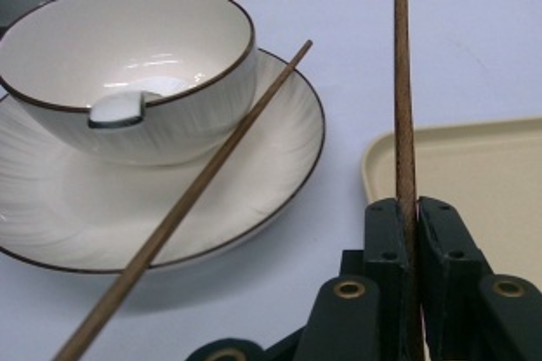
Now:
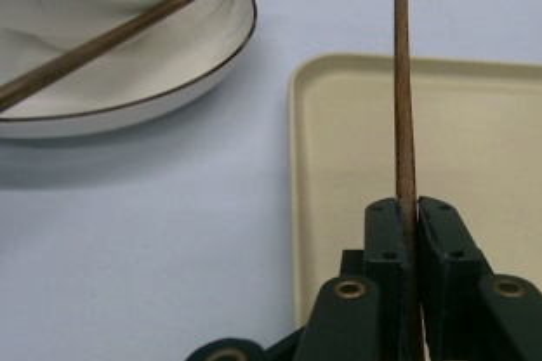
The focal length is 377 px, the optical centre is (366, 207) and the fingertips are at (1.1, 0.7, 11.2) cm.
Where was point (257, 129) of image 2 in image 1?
[340, 215]
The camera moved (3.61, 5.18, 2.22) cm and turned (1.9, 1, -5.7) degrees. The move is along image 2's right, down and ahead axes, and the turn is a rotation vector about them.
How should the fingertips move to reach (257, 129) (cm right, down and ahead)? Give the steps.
Same point in image 1: (340, 215)
Lens distortion: small
Without the rotation = (340, 215) rotated by (-1.9, -1, 5.7) degrees = (332, 225)
Disparity in y = 225 - 129 = 96 px
Pixels from centre = 225 - 207 = 18 px
Depth = (focal length * move down - pixels from centre * move ahead) / disparity = (377 * 5.18 - 18 * 2.22) / 96 = (1952.86 - 39.96) / 96 = 1912.9 / 96 = 19.9 cm
Right of the camera = (x - centre x) * depth / focal length = (257 - 366) * 19.9 / 377 = -5.8 cm
Down from the camera = (y - centre y) * depth / focal length = (129 - 207) * 19.9 / 377 = -4.1 cm
From the fingertips = (right, down, depth) - fingertips = (-5.8, -4.1, 19.9) - (1.1, 0.7, 11.2) = (-6.9, -4.8, 8.7) cm
If I closed now, would that point be between the fingertips? no
